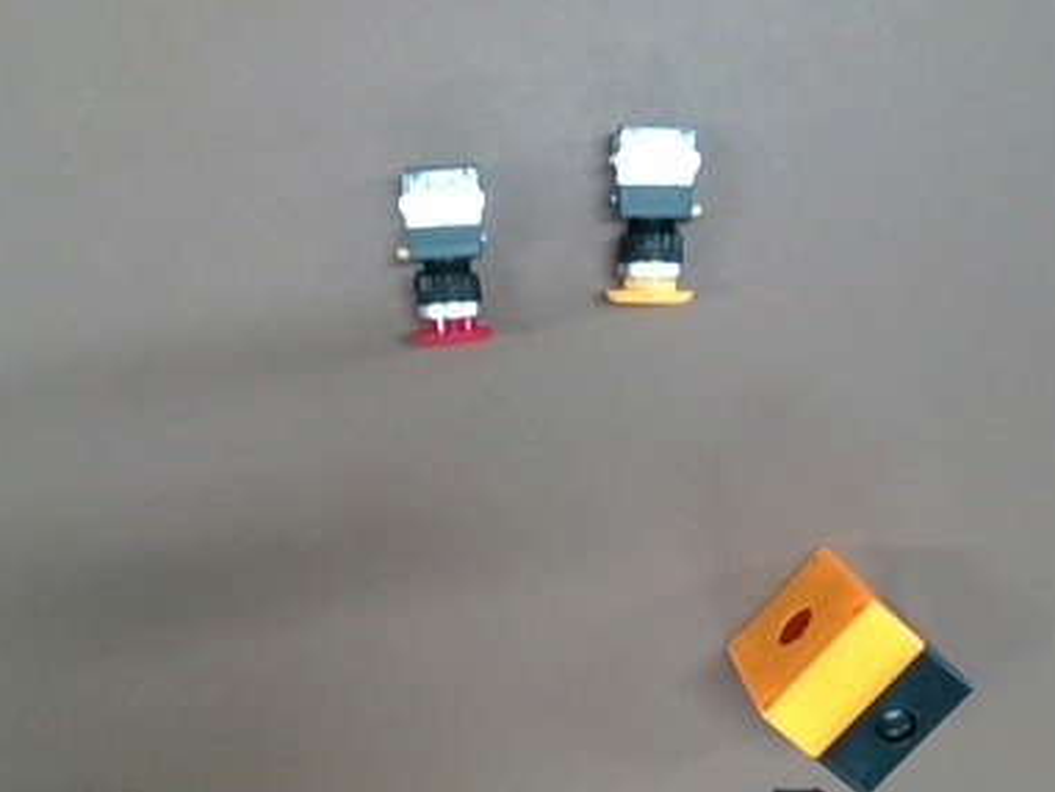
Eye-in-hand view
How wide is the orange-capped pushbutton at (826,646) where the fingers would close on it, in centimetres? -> 7.0 cm
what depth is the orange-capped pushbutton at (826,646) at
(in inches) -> 18.3 in
